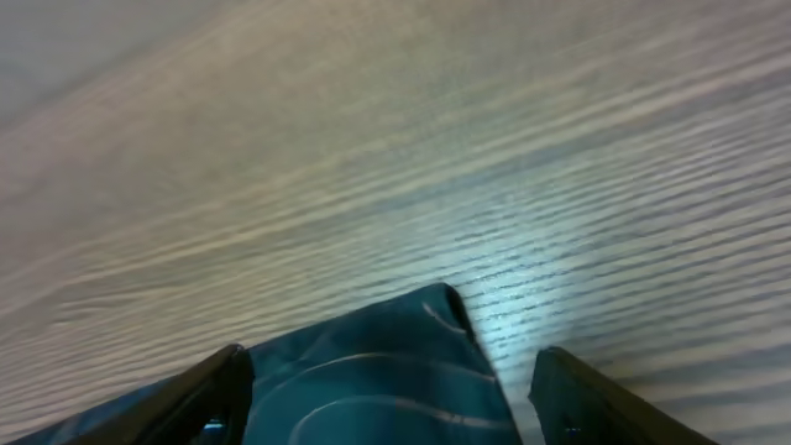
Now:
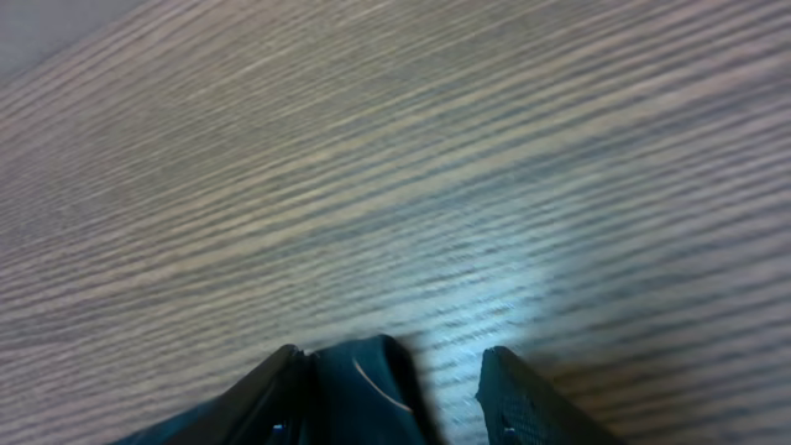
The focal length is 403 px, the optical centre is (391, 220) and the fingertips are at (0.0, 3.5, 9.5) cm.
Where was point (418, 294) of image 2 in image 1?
[456, 247]
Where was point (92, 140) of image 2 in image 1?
[181, 128]
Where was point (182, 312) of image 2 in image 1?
[274, 261]
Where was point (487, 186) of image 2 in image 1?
[505, 170]
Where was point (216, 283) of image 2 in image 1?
[301, 241]
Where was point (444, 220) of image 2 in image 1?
[475, 193]
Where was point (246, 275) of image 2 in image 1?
[324, 234]
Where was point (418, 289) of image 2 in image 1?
[456, 243]
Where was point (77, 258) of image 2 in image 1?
[182, 223]
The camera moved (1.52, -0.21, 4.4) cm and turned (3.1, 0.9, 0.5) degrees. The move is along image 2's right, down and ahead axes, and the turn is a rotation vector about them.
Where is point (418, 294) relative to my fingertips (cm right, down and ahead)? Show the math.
Same point in image 1: (456, 247)
Lens distortion: small
Corrected for the turn = (456, 247) rotated by (-3.1, -0.9, -0.5) degrees = (450, 268)
Disparity in x = 450 - 418 = 32 px
Pixels from centre = 450 - 391 = 59 px
Depth = (focal length × move right - pixels from centre × move ahead) / disparity = (403 × 1.52 - 59 × 4.4) / 32 = (612.56 - 259.6) / 32 = 352.96 / 32 = 11.0 cm
Right of the camera = (x - centre x) × depth / focal length = (418 - 391) × 11.0 / 403 = 0.7 cm
Down from the camera = (y - centre y) × depth / focal length = (294 - 220) × 11.0 / 403 = 2.0 cm
From the fingertips = (right, down, depth) - fingertips = (0.7, 2.0, 11.0) - (0.0, 3.5, 9.5) = (0.7, -1.5, 1.5) cm
Between the fingers? no
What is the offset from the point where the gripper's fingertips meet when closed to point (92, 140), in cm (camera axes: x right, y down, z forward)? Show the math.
Same point in image 1: (181, 128)
Lens distortion: small
Corrected for the turn = (181, 128) rotated by (-3.1, -0.9, -0.5) degrees = (174, 152)
Disparity in x = 174 - 92 = 82 px
Pixels from centre = 174 - 391 = -217 px
Depth = (focal length × move right - pixels from centre × move ahead) / disparity = (403 × 1.52 - (-217) × 4.4) / 82 = (612.56 - (-954.8)) / 82 = 1567.36 / 82 = 19.1 cm
Right of the camera ≈ -14.4 cm
Down from the camera ≈ -3.9 cm
From the fingertips = (right, down, depth) - fingertips = (-14.4, -3.9, 19.1) - (0.0, 3.5, 9.5) = (-14.4, -7.4, 9.6) cm
Between the fingers? no
